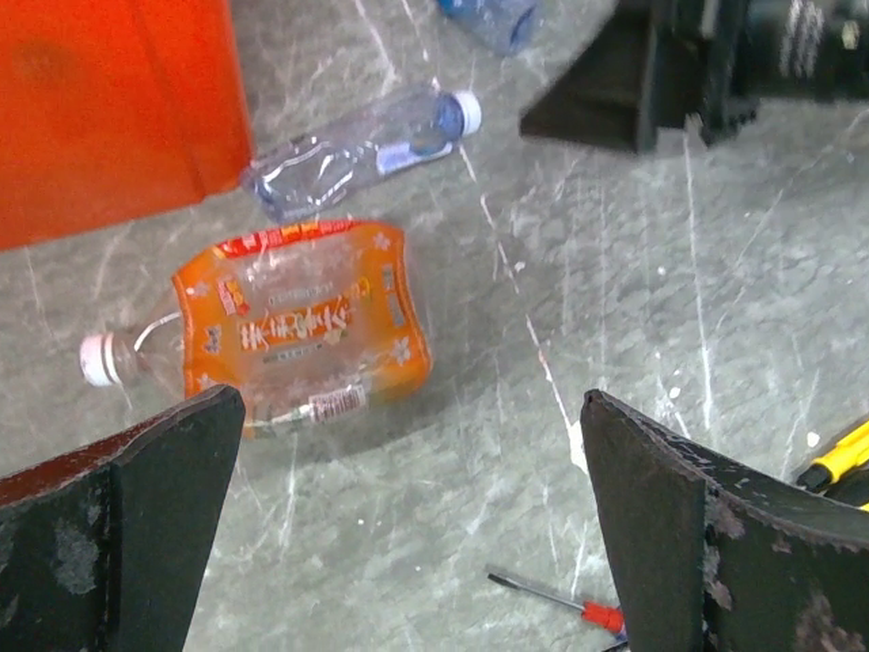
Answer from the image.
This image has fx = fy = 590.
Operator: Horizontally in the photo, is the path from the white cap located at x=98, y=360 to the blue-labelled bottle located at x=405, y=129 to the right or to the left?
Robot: Right.
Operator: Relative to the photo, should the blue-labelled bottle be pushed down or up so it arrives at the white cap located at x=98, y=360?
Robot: Down.
